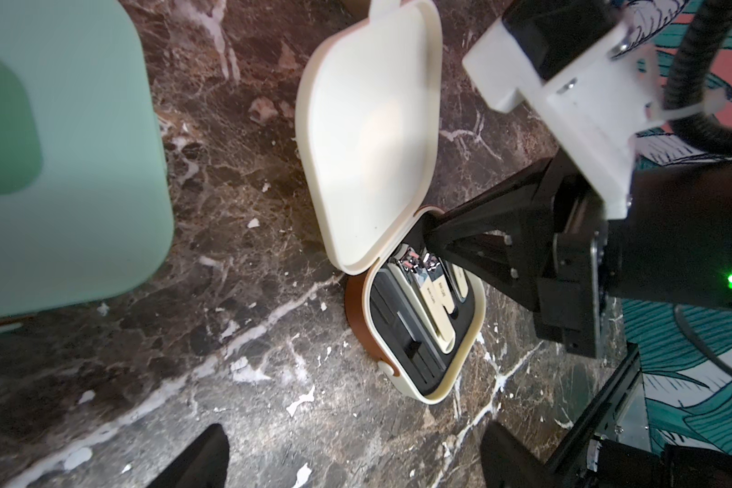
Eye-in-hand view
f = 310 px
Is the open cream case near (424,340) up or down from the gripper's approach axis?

down

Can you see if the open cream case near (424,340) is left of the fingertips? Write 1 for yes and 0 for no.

0

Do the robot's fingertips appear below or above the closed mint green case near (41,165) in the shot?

below

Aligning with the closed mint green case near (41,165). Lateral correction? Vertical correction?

left 3.8in and up 2.8in

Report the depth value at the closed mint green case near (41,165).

3.7in

